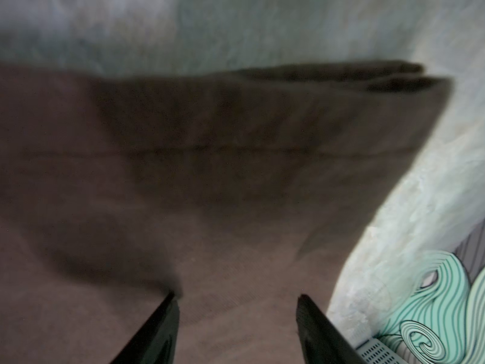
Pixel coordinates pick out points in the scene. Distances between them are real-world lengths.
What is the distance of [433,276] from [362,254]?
0.51 metres

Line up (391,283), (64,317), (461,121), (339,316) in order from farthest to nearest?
(391,283), (339,316), (461,121), (64,317)

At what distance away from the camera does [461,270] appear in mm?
476

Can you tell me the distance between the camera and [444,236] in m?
0.34

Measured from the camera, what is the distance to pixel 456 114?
0.14 meters

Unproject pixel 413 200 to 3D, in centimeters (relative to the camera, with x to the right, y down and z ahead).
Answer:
(15.4, 1.6, 18.8)

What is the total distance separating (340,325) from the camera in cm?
34.9

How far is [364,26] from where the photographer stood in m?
0.07

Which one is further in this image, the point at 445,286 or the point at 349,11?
the point at 445,286

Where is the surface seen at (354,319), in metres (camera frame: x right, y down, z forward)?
(0.206, 0.239, 0.377)

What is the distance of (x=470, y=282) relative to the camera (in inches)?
18.42

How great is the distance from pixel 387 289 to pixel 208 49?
0.45 m

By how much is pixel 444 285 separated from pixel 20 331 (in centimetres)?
75.0

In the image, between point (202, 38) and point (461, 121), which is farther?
point (461, 121)

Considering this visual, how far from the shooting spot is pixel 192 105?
0.199 ft

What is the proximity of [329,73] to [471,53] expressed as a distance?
0.316 ft

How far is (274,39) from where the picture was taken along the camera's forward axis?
63 mm

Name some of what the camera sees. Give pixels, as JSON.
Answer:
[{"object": "cloth", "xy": [171, 158]}]
